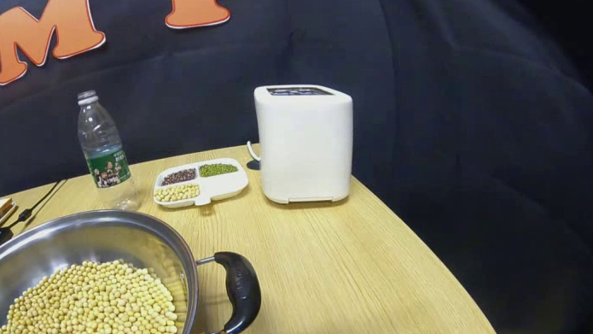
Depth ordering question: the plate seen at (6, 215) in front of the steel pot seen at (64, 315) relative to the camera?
No.
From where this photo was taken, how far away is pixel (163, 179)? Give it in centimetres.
46 centimetres.
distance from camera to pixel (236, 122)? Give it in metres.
0.70 metres.
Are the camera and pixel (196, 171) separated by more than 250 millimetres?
Yes.
